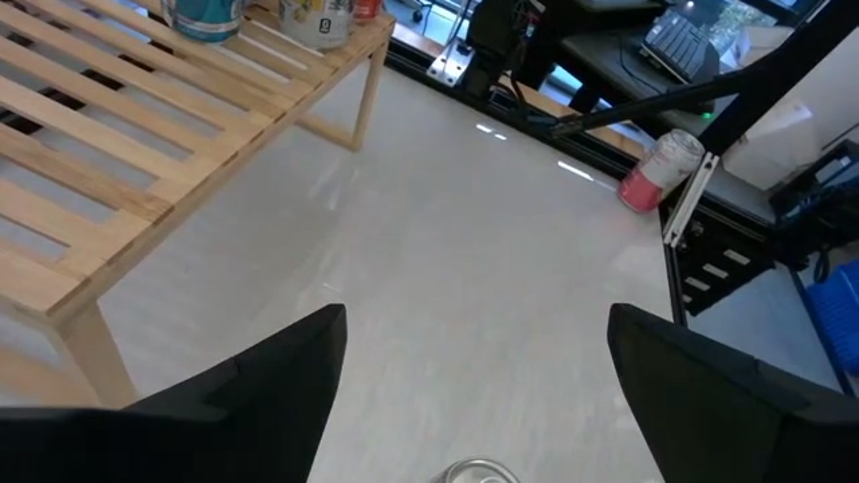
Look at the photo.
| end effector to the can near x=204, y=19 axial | 0.219 m |
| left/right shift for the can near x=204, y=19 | Left 0.161 m |
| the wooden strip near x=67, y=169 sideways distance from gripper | Left 0.185 m |
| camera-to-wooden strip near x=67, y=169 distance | 0.205 m |
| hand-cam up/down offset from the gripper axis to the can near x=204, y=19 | Up 0.099 m |
